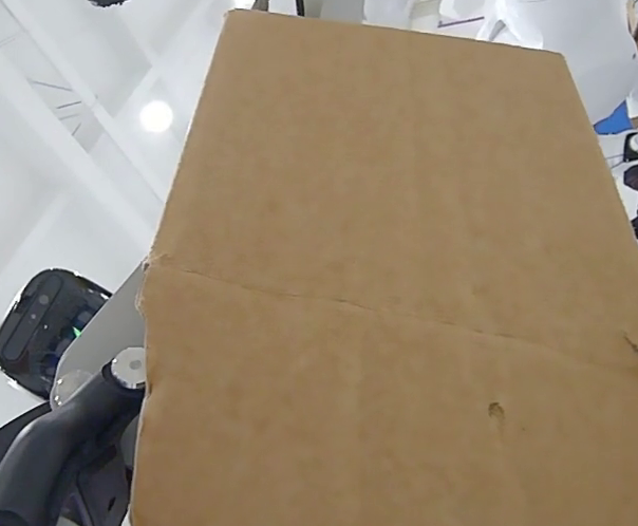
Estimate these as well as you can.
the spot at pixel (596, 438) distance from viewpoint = 7.3 centimeters.
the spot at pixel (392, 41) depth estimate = 11.4 centimeters.
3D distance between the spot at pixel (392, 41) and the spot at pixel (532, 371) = 7.5 centimeters.
